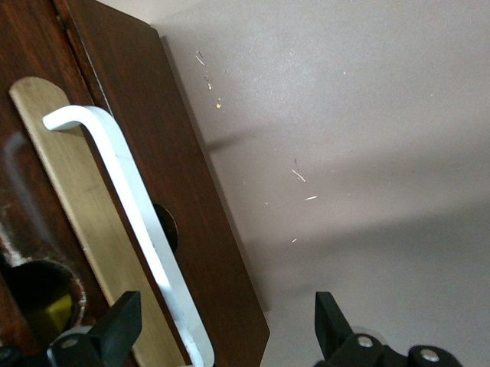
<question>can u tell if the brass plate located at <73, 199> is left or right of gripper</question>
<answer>left</answer>
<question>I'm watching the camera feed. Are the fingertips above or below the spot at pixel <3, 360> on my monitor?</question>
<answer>above</answer>
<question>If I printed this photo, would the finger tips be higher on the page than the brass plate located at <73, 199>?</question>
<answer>no</answer>
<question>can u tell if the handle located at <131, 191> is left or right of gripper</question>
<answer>left</answer>
